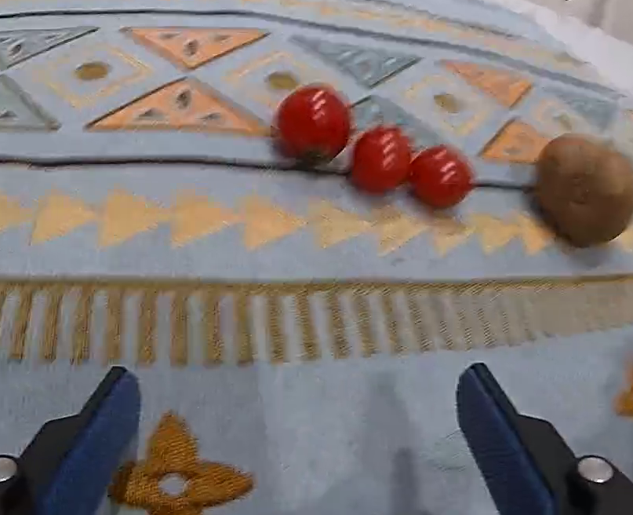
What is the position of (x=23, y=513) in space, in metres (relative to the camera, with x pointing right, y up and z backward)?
(-0.047, -0.042, -0.060)

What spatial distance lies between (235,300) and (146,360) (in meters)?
0.04

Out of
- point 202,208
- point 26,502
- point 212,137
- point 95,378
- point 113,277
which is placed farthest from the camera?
point 212,137

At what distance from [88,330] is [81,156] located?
81 mm

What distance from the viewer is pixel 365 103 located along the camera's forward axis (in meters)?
0.25

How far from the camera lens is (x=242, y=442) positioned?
0.442 ft

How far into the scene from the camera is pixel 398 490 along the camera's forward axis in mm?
137

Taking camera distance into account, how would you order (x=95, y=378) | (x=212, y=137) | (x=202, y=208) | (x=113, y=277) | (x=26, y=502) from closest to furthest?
(x=26, y=502), (x=95, y=378), (x=113, y=277), (x=202, y=208), (x=212, y=137)

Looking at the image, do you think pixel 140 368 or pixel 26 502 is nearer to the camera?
pixel 26 502

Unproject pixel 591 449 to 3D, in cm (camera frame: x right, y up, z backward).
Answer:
(11.0, -7.7, -16.0)

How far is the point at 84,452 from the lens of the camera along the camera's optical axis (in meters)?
0.08

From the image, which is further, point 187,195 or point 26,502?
point 187,195

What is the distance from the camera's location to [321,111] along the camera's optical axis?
0.20m

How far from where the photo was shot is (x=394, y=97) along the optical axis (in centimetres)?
26.1

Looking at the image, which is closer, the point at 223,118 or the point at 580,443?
the point at 580,443

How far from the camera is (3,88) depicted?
192 millimetres

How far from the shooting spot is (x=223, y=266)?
0.554 feet

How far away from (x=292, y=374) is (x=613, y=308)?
0.17 metres

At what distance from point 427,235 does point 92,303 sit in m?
0.14

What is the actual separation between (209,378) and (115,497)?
0.154 feet

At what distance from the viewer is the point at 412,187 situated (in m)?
0.21

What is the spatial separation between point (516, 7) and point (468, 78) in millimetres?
318

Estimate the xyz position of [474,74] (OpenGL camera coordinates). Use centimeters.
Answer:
(10.9, 12.4, -30.2)
